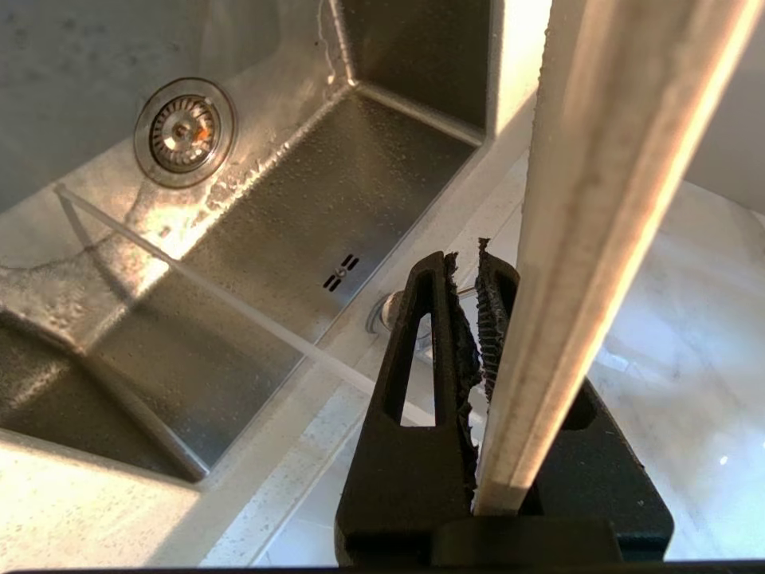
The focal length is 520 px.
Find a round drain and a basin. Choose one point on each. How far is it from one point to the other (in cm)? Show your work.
Round drain: pixel (183, 134), depth ≈ 51.9 cm
Basin: pixel (74, 347), depth ≈ 51.9 cm
Offset across the image ≈ 24.3 cm
Depth offset = 51.9 - 51.9 = 0.0 cm
Distance = √(offset across the image² + depth offset²) = √(24.3² + 0.0²) = 24.3 cm
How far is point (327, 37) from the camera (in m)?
0.616
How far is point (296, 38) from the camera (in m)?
0.577
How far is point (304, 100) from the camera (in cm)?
63.6
